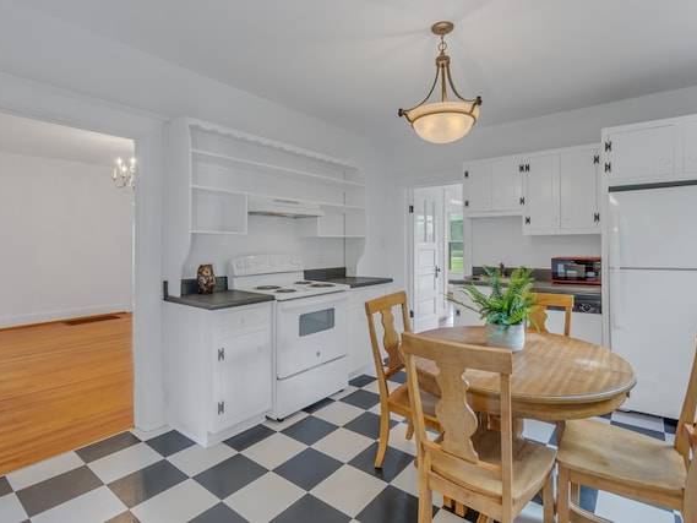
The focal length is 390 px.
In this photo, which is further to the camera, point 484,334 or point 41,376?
point 41,376

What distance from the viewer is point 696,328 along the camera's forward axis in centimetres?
251

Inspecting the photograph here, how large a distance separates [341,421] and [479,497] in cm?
158

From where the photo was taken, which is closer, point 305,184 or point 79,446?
point 79,446

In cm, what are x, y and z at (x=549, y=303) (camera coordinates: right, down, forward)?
(127, 26, 238)

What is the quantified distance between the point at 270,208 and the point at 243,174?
1.32 feet

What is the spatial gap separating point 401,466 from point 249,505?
838mm

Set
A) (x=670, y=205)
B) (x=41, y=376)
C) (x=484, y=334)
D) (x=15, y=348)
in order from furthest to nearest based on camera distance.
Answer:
(x=15, y=348)
(x=41, y=376)
(x=670, y=205)
(x=484, y=334)

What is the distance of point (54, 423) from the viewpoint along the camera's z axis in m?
2.83

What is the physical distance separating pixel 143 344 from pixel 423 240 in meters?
3.44

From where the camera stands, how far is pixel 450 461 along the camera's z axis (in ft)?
4.68

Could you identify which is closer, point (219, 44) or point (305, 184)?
point (219, 44)

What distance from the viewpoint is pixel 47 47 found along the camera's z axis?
7.33 ft

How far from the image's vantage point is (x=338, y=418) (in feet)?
9.36

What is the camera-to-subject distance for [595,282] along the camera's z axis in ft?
10.6

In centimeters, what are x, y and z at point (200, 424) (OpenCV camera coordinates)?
(-95, 105, 253)

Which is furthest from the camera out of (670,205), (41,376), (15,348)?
(15,348)

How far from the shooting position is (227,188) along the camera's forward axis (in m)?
3.13

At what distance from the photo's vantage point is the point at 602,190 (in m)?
2.90

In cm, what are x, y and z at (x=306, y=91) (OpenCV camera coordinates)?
(-34, -141, 321)

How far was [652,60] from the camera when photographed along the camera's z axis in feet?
8.47

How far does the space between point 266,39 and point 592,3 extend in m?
1.85

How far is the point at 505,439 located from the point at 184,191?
2.35 m
